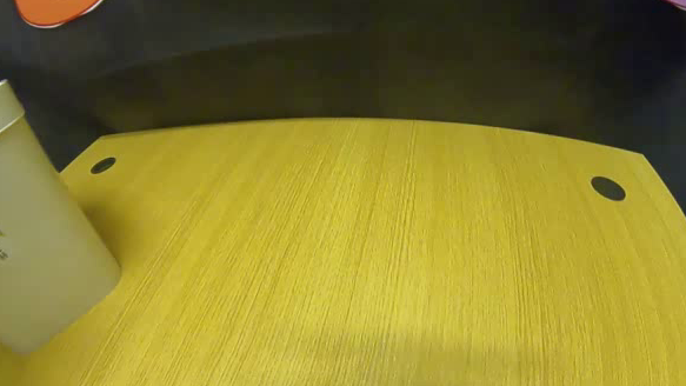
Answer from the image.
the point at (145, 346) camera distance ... 29.2 cm
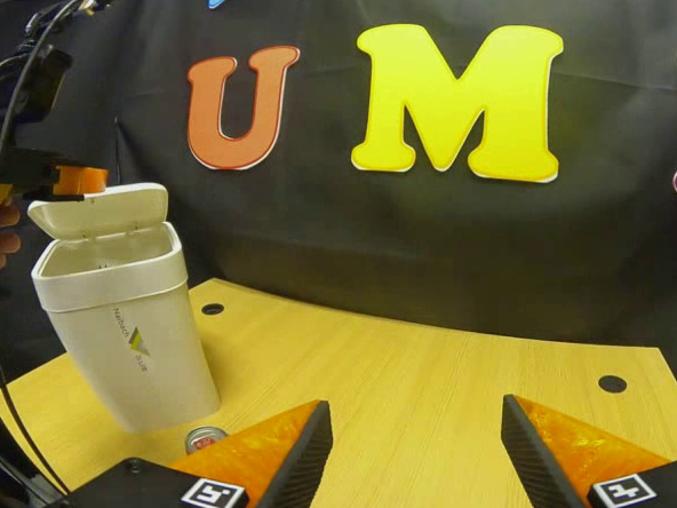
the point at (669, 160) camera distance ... 39.4 cm
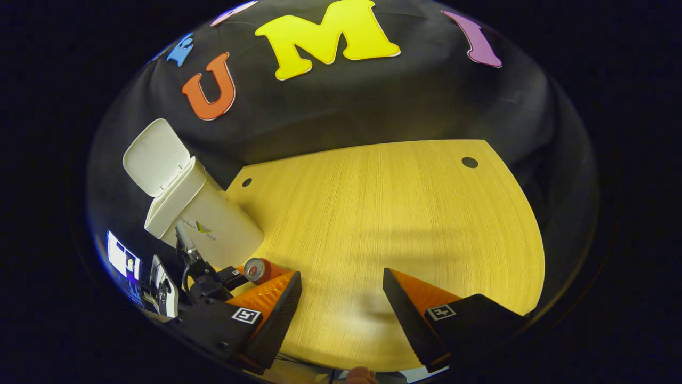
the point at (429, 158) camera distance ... 46.3 cm
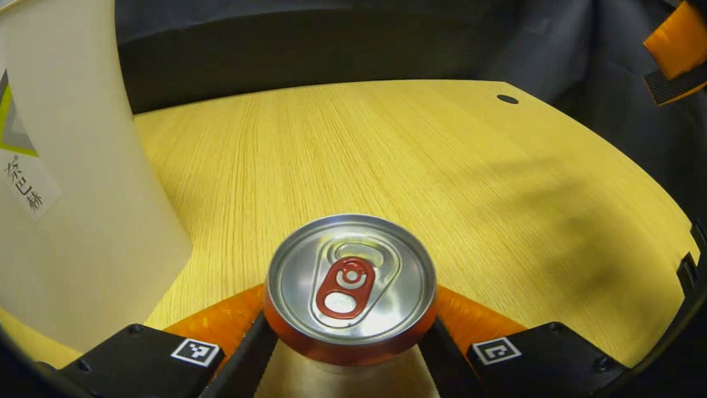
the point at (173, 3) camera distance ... 25.8 cm
